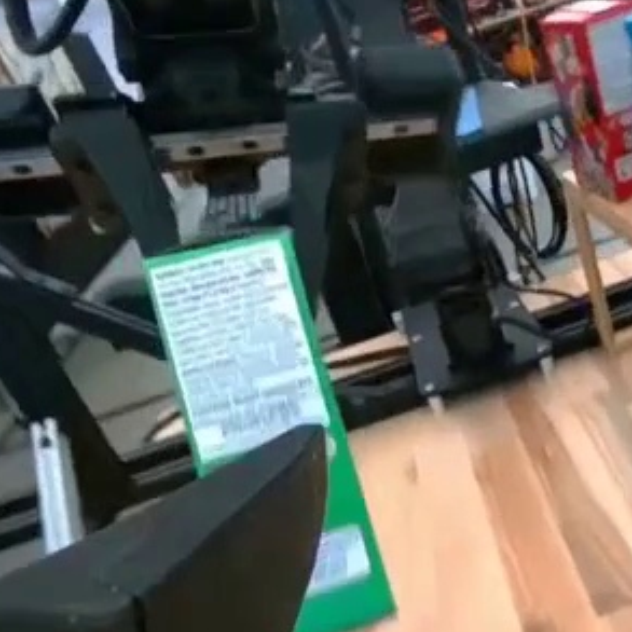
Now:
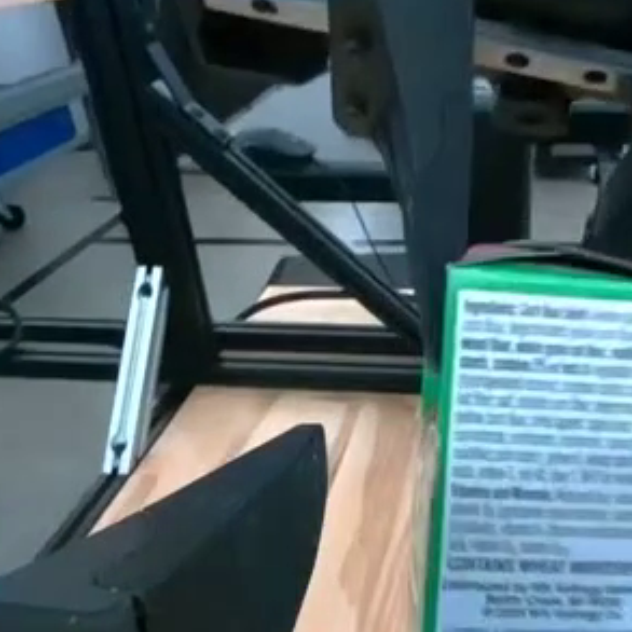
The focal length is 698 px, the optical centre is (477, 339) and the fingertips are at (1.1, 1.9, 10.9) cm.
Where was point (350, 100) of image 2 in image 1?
[100, 207]
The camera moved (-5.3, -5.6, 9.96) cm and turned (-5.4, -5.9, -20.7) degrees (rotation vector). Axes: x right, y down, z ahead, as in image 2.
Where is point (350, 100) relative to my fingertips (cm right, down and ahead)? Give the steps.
In image 1: (100, 207)
Lens distortion: small
With the camera's turn undone = (100, 207) rotated by (5.4, 5.9, 20.7) degrees = (257, 35)
Disparity in x = 257 - 350 = -93 px
Pixels from centre = 257 - 477 = -220 px
Depth = (focal length · move right - pixels from centre · move ahead) / disparity = (698 · (-5.3) - (-220) · 9.96) / (-93) = (-3699.4 - (-2191.2)) / (-93) = -1508.2 / (-93) = 16.2 cm
Right of the camera = (x - centre x) · depth / focal length = (350 - 477) · 16.2 / 698 = -2.9 cm
Down from the camera = (y - centre y) · depth / focal length = (100 - 339) · 16.2 / 698 = -5.5 cm
From the fingertips = (right, down, depth) - fingertips = (-2.9, -5.5, 16.2) - (1.1, 1.9, 10.9) = (-4.0, -7.4, 5.3) cm
Between the fingers? no
